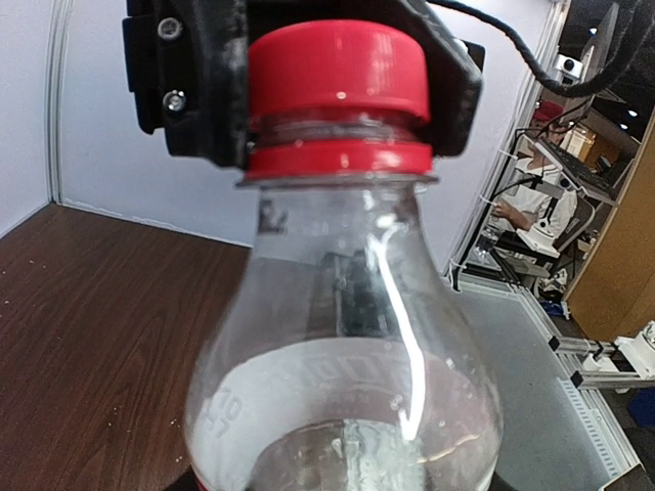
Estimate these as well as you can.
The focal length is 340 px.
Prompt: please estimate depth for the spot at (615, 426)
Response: Roughly 47.4cm

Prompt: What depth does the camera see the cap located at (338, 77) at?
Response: Roughly 4.9cm

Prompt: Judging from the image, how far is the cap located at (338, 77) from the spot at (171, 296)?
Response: Roughly 54.5cm

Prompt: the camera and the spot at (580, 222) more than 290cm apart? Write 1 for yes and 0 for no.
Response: 0

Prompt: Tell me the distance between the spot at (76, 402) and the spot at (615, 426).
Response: Roughly 89.9cm

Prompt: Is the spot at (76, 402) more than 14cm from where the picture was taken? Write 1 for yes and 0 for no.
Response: 1

